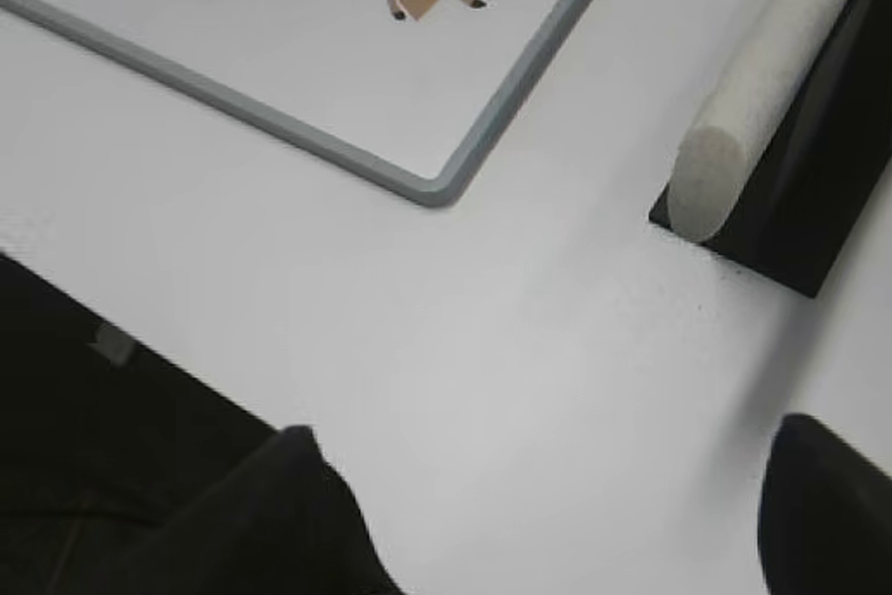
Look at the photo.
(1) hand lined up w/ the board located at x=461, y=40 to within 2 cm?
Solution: No.
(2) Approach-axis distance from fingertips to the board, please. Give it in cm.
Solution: 44.4
